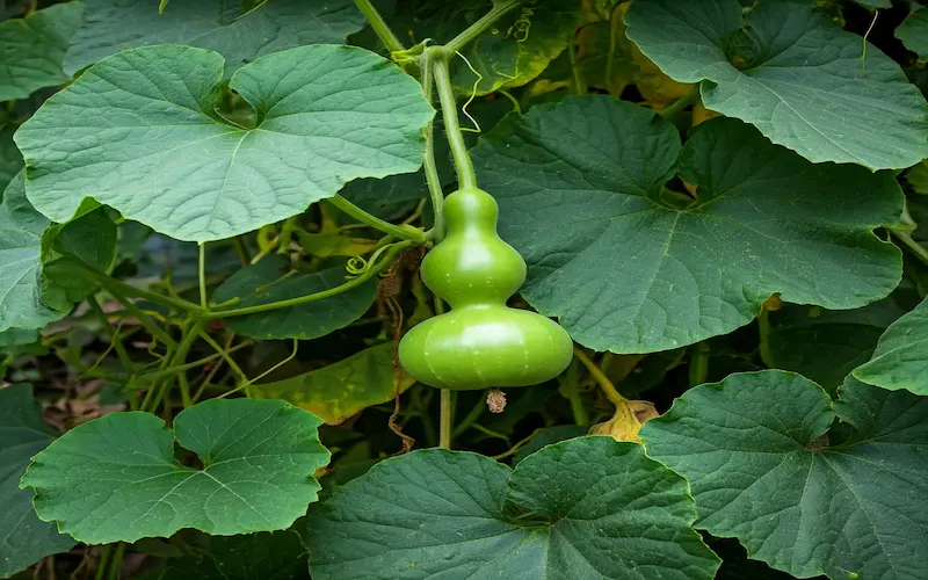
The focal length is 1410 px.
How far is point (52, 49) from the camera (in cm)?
105.5
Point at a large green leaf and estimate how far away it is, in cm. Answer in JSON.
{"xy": [679, 239], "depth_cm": 80.8}
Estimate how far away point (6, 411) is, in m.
0.94
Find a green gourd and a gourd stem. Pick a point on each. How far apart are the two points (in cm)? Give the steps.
Green gourd: at (480, 310), depth ~ 73.5 cm
Gourd stem: at (323, 294), depth ~ 87.7 cm
Difference across the image ~ 9.7 cm
Depth difference = 87.7 - 73.5 = 14.2 cm
Total distance = sqrt(difference across the image**2 + depth difference**2) = sqrt(9.7**2 + 14.2**2) = 17.2 cm
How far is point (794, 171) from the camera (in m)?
0.82
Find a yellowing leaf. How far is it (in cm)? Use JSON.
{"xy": [340, 385], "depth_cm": 94.1}
